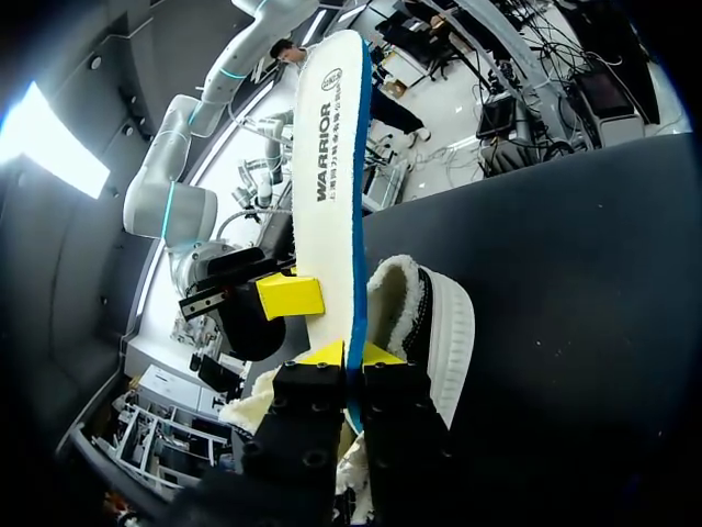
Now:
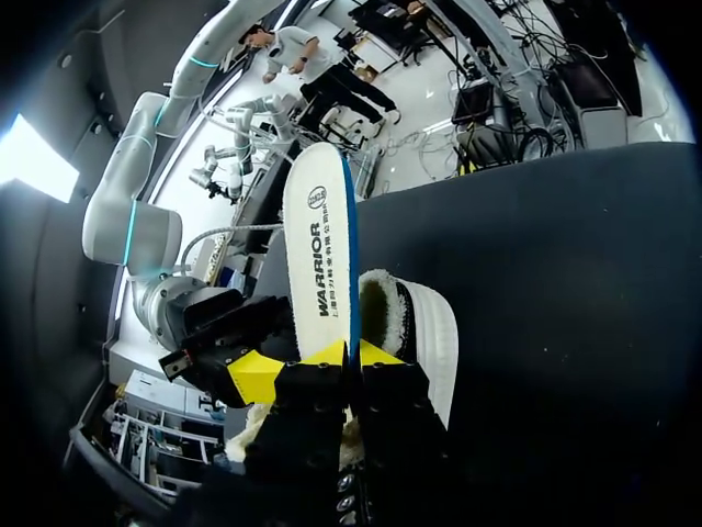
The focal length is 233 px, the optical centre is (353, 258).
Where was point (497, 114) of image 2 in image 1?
[520, 128]
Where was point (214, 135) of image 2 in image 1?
[246, 145]
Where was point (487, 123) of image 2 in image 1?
[510, 137]
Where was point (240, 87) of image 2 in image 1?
[271, 98]
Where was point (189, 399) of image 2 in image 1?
[203, 398]
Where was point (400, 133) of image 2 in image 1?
[429, 149]
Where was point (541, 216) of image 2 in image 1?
[537, 218]
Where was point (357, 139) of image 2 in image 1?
[386, 154]
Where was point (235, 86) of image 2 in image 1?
[266, 97]
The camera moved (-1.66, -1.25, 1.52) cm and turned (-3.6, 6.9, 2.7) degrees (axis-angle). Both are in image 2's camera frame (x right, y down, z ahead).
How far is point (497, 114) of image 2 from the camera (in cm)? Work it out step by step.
In image 1: (520, 128)
Lens distortion: too large to triangulate
Depth ~ 64.5 cm
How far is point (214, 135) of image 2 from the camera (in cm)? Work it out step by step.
In image 1: (246, 145)
Lens distortion: too large to triangulate
Depth ~ 353.1 cm
